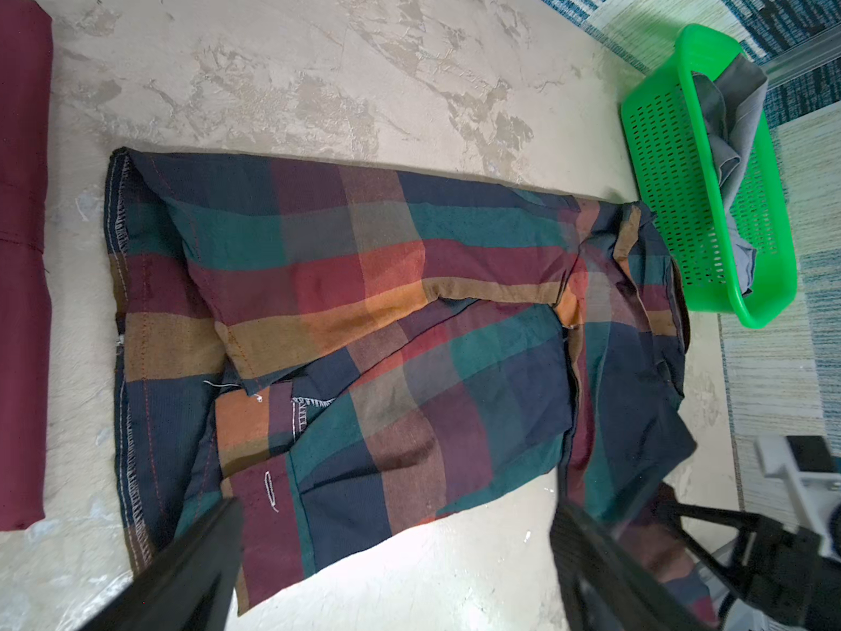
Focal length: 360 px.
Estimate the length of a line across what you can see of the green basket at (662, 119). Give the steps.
Actual size ≈ 33.6 cm
Opposite edges: (675, 46), (746, 326)
Size in pixels = sqrt((746 - 675)^2 + (326 - 46)^2) = 289 px
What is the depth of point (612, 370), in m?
0.39
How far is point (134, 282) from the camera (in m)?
0.21
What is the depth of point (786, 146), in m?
0.61
